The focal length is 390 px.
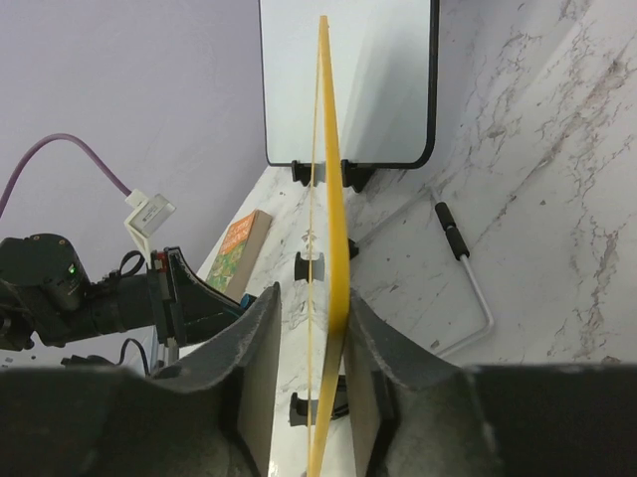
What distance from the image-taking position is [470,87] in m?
0.371

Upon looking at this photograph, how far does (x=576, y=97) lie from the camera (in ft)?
0.875

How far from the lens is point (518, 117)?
302 millimetres

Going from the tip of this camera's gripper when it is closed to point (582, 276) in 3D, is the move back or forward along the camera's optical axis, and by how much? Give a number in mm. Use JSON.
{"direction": "forward", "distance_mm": 58}

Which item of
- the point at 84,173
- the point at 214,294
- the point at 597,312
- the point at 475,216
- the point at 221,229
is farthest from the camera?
the point at 221,229

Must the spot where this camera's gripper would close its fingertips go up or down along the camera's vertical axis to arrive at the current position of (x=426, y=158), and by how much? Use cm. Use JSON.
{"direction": "up", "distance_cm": 8.8}

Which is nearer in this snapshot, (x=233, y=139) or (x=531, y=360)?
(x=531, y=360)

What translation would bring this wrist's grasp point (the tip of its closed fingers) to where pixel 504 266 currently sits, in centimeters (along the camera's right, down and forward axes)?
(12.2, -0.3, 9.9)

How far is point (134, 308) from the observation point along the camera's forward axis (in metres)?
0.389

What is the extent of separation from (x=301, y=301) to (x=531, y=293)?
25.2cm

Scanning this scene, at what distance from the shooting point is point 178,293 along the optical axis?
0.394m

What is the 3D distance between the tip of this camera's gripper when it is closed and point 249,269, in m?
0.447

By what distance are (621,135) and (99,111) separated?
794 mm

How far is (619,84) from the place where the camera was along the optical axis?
0.245 m

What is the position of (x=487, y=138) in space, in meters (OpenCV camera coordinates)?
(0.140, -0.083, 0.318)

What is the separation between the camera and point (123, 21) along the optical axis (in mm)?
692

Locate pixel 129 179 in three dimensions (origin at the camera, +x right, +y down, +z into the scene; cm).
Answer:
(-37.9, -12.2, 78.4)

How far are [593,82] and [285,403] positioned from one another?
1.157ft

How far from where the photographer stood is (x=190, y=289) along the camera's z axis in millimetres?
401

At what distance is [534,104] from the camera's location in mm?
295

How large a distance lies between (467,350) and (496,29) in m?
0.326

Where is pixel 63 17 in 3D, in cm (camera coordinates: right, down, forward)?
(-43.6, -38.3, 66.2)

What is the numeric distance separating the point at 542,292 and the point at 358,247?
0.191 meters

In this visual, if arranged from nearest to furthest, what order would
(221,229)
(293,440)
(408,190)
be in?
1. (293,440)
2. (408,190)
3. (221,229)

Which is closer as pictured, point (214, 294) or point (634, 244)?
point (634, 244)

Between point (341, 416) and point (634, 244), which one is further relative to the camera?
point (341, 416)

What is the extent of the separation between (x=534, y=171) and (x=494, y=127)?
70 millimetres
